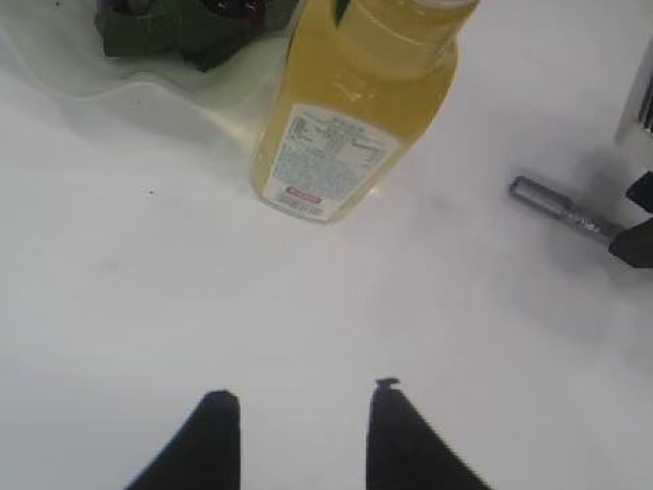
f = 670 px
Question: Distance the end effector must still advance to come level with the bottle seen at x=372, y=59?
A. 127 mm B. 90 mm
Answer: A

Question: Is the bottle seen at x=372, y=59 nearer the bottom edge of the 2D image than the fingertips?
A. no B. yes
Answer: A

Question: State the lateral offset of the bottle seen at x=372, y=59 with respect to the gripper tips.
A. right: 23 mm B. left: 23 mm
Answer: A

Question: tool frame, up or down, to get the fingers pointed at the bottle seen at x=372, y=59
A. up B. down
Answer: A

